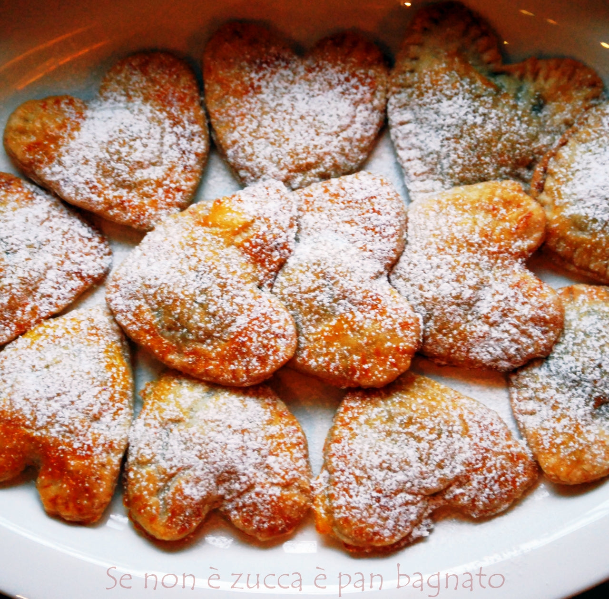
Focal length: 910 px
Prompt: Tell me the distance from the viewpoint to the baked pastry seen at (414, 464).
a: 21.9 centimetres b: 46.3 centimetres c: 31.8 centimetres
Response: c

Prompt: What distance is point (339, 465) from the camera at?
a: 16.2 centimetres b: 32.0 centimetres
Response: b

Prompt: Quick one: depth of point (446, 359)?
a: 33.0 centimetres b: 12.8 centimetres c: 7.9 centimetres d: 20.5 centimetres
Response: a

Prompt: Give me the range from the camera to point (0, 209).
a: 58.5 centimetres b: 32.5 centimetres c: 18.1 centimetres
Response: b

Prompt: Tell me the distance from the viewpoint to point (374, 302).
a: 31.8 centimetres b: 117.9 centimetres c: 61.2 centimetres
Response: a

